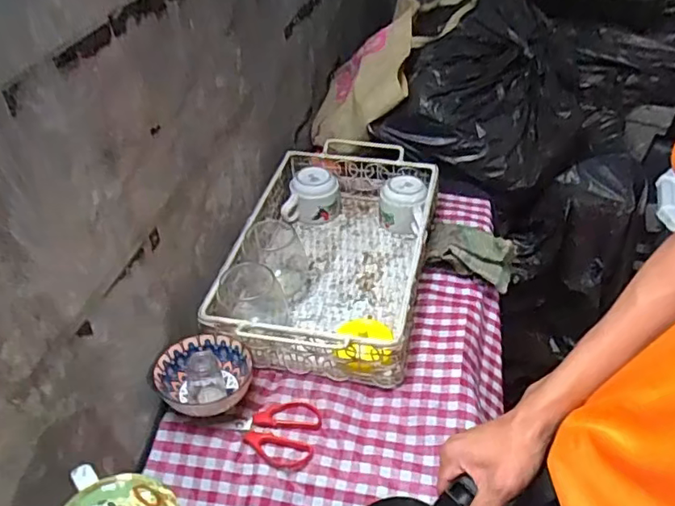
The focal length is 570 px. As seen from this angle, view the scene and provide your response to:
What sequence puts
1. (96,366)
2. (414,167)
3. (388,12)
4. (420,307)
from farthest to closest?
(388,12)
(414,167)
(420,307)
(96,366)

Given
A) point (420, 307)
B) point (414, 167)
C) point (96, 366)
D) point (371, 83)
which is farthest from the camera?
point (371, 83)

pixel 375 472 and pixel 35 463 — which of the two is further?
pixel 375 472

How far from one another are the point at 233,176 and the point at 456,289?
35.2 centimetres

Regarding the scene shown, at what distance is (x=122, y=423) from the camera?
588 mm

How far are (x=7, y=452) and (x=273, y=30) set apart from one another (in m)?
0.72

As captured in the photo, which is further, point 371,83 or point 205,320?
point 371,83

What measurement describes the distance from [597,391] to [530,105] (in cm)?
75.5

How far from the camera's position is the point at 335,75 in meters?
1.19

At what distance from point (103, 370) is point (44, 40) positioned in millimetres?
292

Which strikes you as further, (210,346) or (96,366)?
(210,346)

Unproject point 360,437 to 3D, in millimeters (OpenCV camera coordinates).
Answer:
(27, 214, 632)

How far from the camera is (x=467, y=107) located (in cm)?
101.1

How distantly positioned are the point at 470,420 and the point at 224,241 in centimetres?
40.5

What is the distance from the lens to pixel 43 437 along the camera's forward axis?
0.47m

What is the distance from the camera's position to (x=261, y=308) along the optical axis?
769 mm

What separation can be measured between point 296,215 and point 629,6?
3.335 feet

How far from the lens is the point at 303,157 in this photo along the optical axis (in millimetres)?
954

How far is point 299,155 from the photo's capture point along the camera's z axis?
0.95 m

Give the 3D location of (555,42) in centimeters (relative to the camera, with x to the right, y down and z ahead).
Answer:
(47.0, -44.2, 128.3)

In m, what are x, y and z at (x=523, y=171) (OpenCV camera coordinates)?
(0.321, -0.135, 0.999)

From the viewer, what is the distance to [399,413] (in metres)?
0.65

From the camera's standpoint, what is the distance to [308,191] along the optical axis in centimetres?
90.9
